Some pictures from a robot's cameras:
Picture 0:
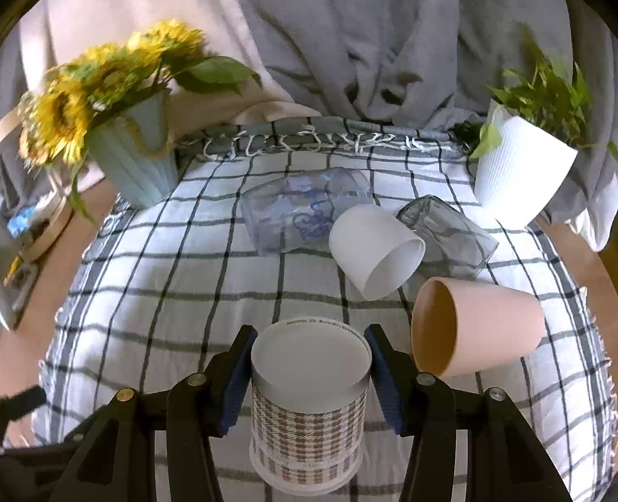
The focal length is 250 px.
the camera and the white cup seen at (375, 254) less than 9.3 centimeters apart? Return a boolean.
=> false
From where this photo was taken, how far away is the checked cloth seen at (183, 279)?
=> approximately 24 centimeters
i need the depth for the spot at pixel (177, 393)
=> approximately 6 centimeters
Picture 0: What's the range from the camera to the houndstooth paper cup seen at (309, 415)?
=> approximately 8 centimeters
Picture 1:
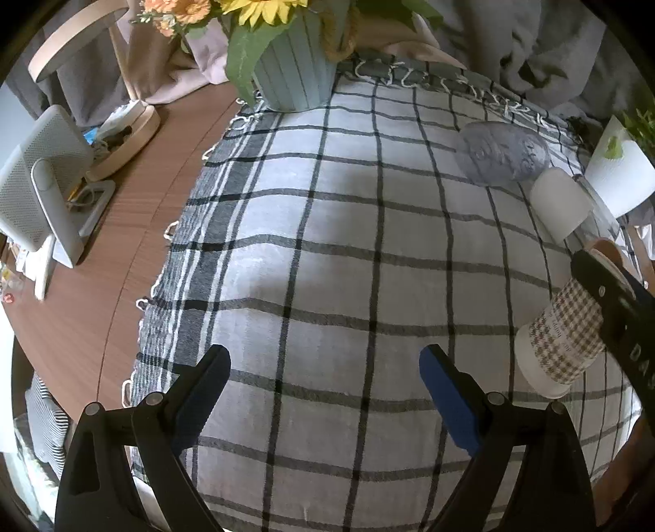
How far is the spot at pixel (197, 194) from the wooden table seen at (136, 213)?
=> approximately 10 centimeters
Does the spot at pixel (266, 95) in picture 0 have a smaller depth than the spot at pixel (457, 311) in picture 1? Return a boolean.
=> false
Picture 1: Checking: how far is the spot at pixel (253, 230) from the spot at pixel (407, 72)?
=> approximately 36 centimeters
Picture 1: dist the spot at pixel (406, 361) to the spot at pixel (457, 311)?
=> approximately 5 centimeters
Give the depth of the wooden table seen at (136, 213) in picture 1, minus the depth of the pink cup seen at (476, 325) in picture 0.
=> 11 centimeters
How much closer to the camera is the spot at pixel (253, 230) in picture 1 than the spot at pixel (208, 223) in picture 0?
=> 9 centimeters
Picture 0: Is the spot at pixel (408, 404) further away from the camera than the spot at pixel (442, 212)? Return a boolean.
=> false
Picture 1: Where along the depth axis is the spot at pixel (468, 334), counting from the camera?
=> approximately 16 centimeters
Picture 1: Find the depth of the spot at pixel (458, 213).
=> approximately 20 centimeters
